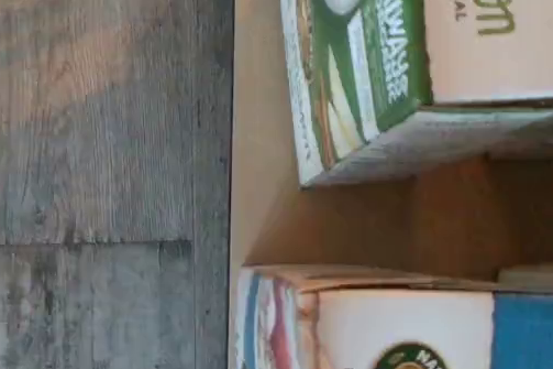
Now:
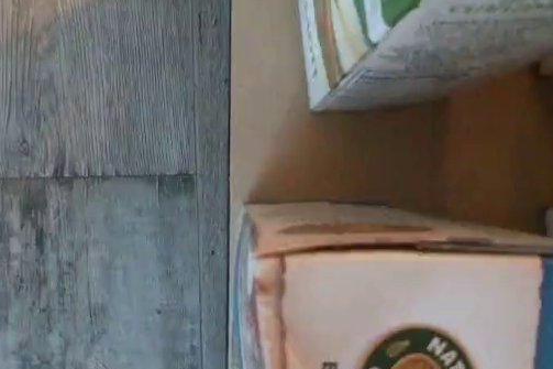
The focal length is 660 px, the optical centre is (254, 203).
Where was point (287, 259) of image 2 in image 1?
[320, 294]
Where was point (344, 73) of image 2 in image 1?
[338, 159]
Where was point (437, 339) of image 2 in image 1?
[423, 352]
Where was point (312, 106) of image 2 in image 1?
[303, 182]
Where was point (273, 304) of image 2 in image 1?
[310, 326]
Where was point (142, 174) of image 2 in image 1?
[144, 241]
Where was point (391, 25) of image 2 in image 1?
[383, 132]
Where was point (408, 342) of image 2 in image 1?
[403, 353]
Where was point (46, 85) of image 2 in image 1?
[60, 162]
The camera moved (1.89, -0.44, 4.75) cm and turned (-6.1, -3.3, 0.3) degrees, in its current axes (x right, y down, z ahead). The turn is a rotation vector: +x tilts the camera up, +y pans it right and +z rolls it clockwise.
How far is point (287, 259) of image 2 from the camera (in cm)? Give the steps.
In image 1: (320, 294)
Lens distortion: small
Without the rotation = (320, 294) rotated by (6.1, 3.3, -0.3) degrees = (358, 223)
Shift in x = 358 - 287 = 71 px
Pixels from centre = 358 - 254 = 104 px
Depth = (focal length × move right - pixels from centre × move ahead) / shift = (660 × 1.89 - 104 × 4.75) / 71 = (1247.4 - 494) / 71 = 753.4 / 71 = 10.6 cm
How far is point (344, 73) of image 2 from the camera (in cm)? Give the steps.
In image 1: (338, 159)
Lens distortion: small
Without the rotation = (338, 159) rotated by (6.1, 3.3, -0.3) degrees = (378, 86)
Shift in x = 378 - 344 = 34 px
Pixels from centre = 378 - 254 = 124 px
Depth = (focal length × move right - pixels from centre × move ahead) / shift = (660 × 1.89 - 124 × 4.75) / 34 = (1247.4 - 589) / 34 = 658.4 / 34 = 19.4 cm
